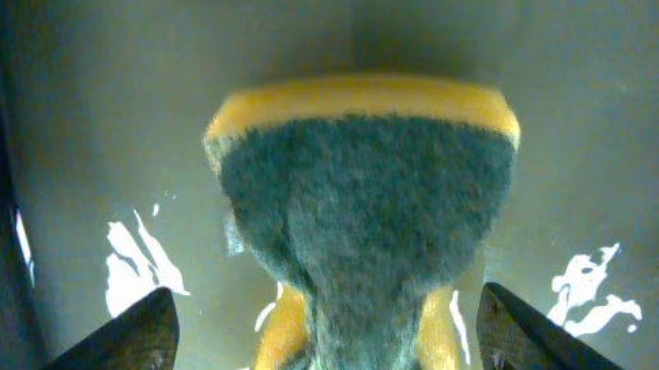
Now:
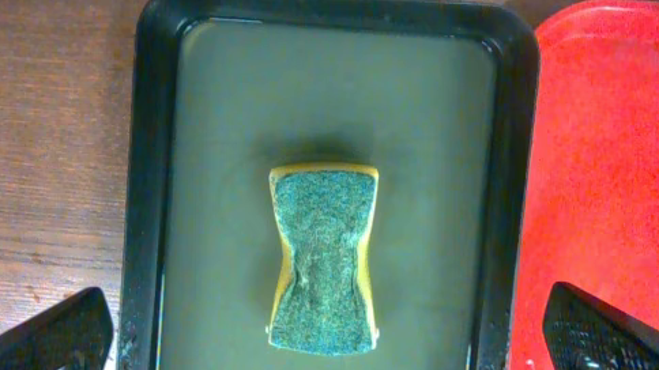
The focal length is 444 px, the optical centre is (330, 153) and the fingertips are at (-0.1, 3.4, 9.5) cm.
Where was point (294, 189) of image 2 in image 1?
[272, 169]
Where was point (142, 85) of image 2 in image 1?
out of view
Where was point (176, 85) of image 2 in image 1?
out of view
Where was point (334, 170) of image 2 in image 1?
[389, 115]
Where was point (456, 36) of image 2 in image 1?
out of view
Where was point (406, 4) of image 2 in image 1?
out of view
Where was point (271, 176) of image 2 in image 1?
[210, 136]
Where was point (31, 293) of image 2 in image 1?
out of view
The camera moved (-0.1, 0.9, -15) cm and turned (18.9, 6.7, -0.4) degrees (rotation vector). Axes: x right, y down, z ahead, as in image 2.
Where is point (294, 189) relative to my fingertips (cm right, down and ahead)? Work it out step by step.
Match in image 1: (272, 169)
Lens distortion: small
With the camera's turn undone = (272, 169) rotated by (-18.9, -6.7, 0.4) degrees = (211, 325)
Shift in y = 325 − 189 = 136 px
Pixels from centre = 325 − 153 = 172 px
Depth = (focal length × move down − pixels from centre × move ahead) / shift = (444 × 0.9 − 172 × (-15)) / 136 = (399.6 − (-2580)) / 136 = 2979.6 / 136 = 21.9 cm
Right of the camera = (x − centre x) × depth / focal length = (294 − 330) × 21.9 / 444 = -1.8 cm
Down from the camera = (y − centre y) × depth / focal length = (189 − 153) × 21.9 / 444 = 1.8 cm
From the fingertips = (right, down, depth) − fingertips = (-1.8, 1.8, 21.9) − (-0.1, 3.4, 9.5) = (-1.7, -1.6, 12.4) cm
Between the fingers? no
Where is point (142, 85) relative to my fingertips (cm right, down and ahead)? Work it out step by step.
Match in image 1: out of view, so can't triangulate
Estimated depth ≈ 21.4 cm
Right of the camera = (x − centre x) × depth / focal length = (142 − 330) × 21.4 / 444 = -9.1 cm
Down from the camera = (y − centre y) × depth / focal length = (85 − 153) × 21.4 / 444 = -3.3 cm
From the fingertips = (right, down, depth) − fingertips = (-9.1, -3.3, 21.4) − (-0.1, 3.4, 9.5) = (-9.0, -6.7, 11.9) cm
Between the fingers? no
